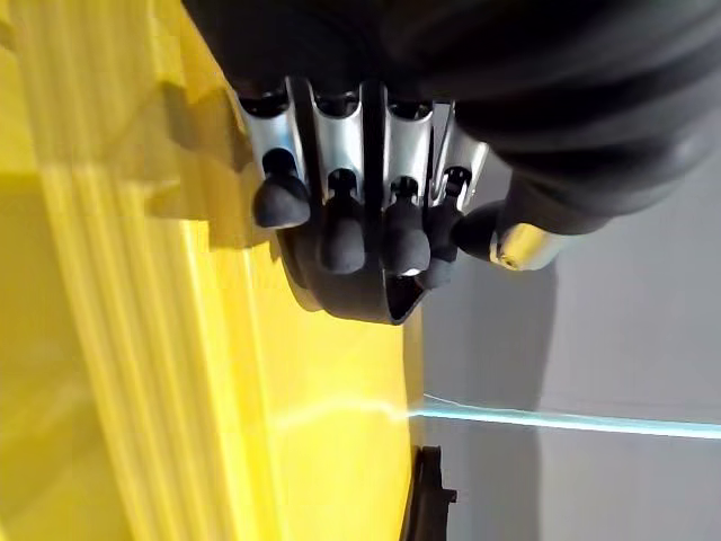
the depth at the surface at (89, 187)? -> The distance between the lens and the surface at (89, 187) is 106mm.
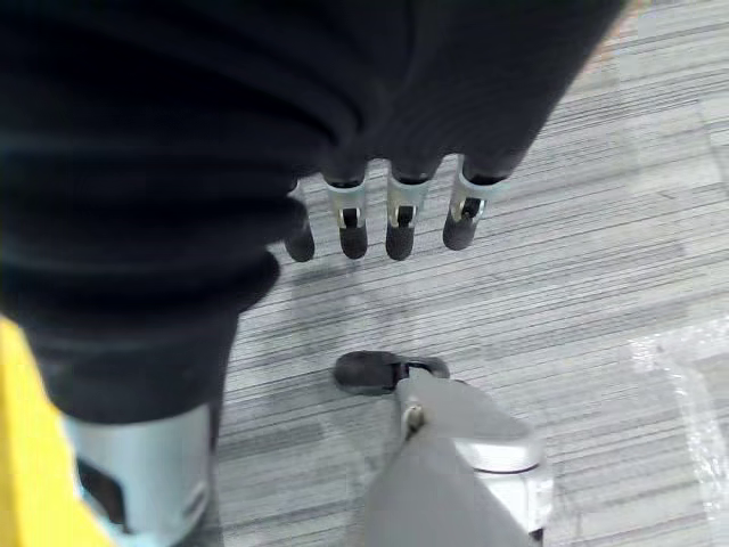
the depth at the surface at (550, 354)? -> The distance between the lens and the surface at (550, 354) is 560mm.
